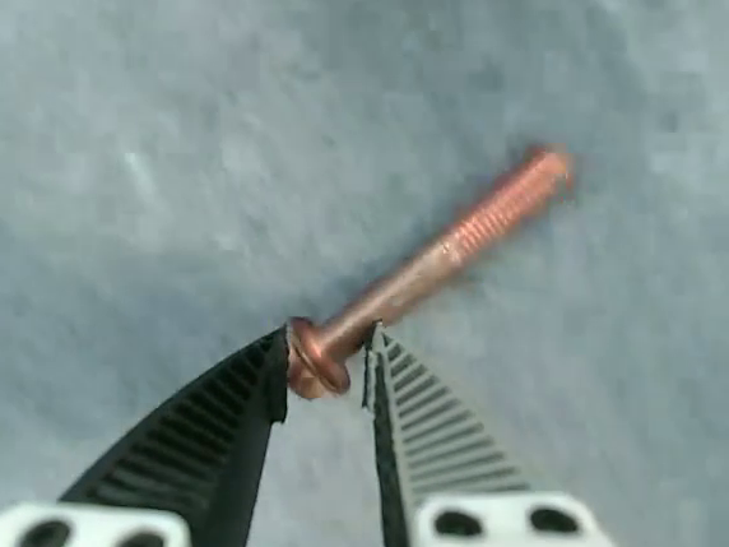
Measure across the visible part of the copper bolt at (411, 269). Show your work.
Actual size ≈ 7.3 cm
Opposite edges: (289, 382), (543, 148)
Size in pixels = √((543 - 289)² + (382 - 148)²) = 345 px
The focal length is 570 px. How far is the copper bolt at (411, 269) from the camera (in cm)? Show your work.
Depth = focal length × actual size / size in pixels = 570 × 7.3 / 345 = 12.1 cm
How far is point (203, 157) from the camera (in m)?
0.123
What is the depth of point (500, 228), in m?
0.120
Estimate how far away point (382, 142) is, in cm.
11.9
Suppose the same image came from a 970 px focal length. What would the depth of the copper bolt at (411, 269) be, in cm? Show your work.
Depth = focal length × actual size / size in pixels = 970 × 7.3 / 345 = 20.5 cm
